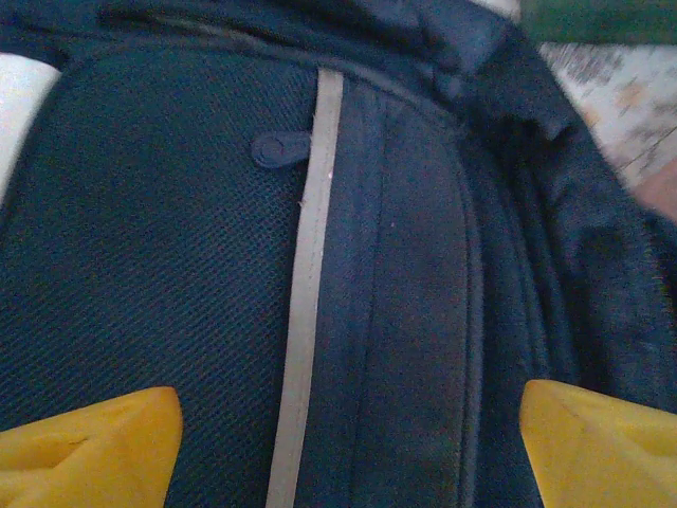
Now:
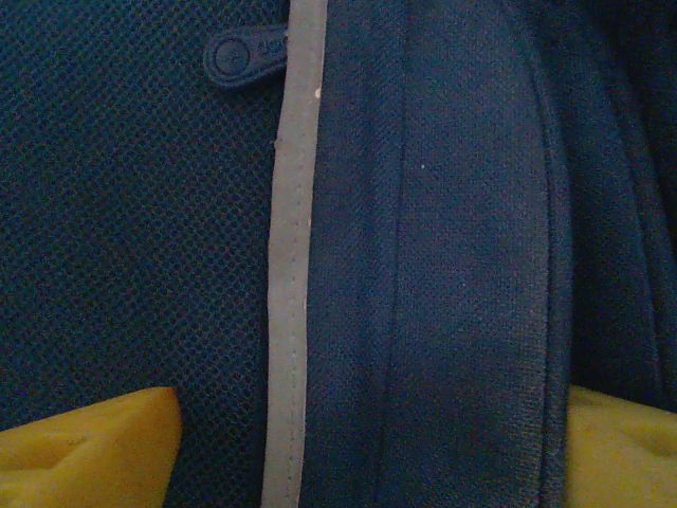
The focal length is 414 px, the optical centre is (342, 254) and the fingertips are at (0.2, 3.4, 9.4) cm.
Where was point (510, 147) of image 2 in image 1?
[444, 215]
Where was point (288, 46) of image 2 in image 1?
[311, 146]
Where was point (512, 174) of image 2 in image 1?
[445, 230]
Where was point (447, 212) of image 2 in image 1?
[406, 253]
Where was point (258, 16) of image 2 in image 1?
[291, 126]
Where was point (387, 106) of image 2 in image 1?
[371, 186]
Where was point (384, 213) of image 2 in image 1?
[367, 252]
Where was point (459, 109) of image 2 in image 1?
[415, 191]
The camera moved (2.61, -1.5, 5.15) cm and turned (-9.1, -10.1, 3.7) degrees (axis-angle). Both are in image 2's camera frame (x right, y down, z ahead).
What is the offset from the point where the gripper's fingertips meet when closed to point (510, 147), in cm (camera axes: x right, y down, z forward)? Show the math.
Match in image 1: (444, 215)
Lens distortion: small
Corrected for the turn = (444, 215) rotated by (9.1, 10.1, -3.7) degrees = (525, 133)
Shift in x = 525 − 510 = 15 px
Pixels from centre = 525 − 342 = 183 px
Depth = (focal length × move right − pixels from centre × move ahead) ÷ shift = (414 × 2.61 − 183 × 5.15) ÷ 15 = (1080.54 − 942.45) ÷ 15 = 138.09 ÷ 15 = 9.2 cm
Right of the camera = (x − centre x) × depth ÷ focal length = (510 − 342) × 9.2 ÷ 414 = 3.7 cm
Down from the camera = (y − centre y) × depth ÷ focal length = (147 − 254) × 9.2 ÷ 414 = -2.4 cm
From the fingertips = (right, down, depth) − fingertips = (3.7, -2.4, 9.2) − (0.2, 3.4, 9.4) = (3.5, -5.8, -0.2) cm
Between the fingers? no
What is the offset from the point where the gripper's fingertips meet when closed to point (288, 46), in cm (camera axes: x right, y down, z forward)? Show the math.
Match in image 1: (311, 146)
Lens distortion: small
Corrected for the turn = (311, 146) rotated by (9.1, 10.1, -3.7) degrees = (375, 72)
Shift in x = 375 − 288 = 87 px
Pixels from centre = 375 − 342 = 33 px
Depth = (focal length × move right − pixels from centre × move ahead) ÷ shift = (414 × 2.61 − 33 × 5.15) ÷ 87 = (1080.54 − 169.95) ÷ 87 = 910.59 ÷ 87 = 10.5 cm
Right of the camera = (x − centre x) × depth ÷ focal length = (288 − 342) × 10.5 ÷ 414 = -1.4 cm
Down from the camera = (y − centre y) × depth ÷ focal length = (46 − 254) × 10.5 ÷ 414 = -5.3 cm
From the fingertips = (right, down, depth) − fingertips = (-1.4, -5.3, 10.5) − (0.2, 3.4, 9.4) = (-1.6, -8.7, 1.1) cm
Between the fingers? no
